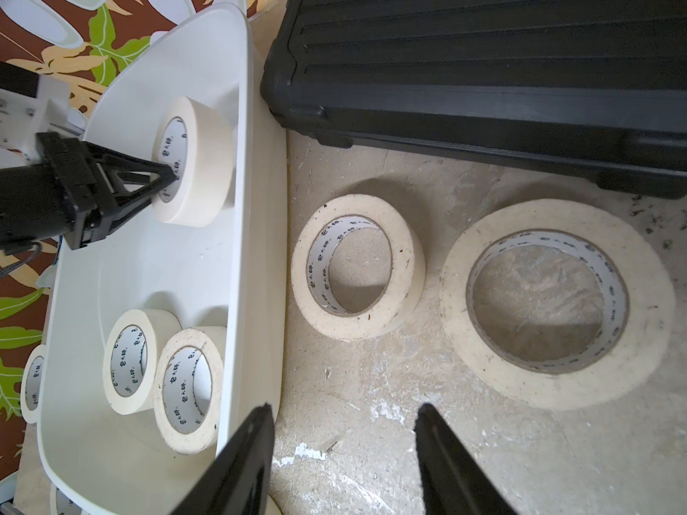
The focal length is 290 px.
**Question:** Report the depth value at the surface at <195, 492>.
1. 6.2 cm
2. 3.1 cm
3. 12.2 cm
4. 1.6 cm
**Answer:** 1

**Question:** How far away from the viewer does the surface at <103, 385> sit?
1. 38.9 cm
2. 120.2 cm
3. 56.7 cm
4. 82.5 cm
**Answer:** 1

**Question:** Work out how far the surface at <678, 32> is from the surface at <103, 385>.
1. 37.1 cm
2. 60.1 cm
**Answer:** 2

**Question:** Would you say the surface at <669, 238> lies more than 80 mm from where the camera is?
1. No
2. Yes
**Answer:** 2

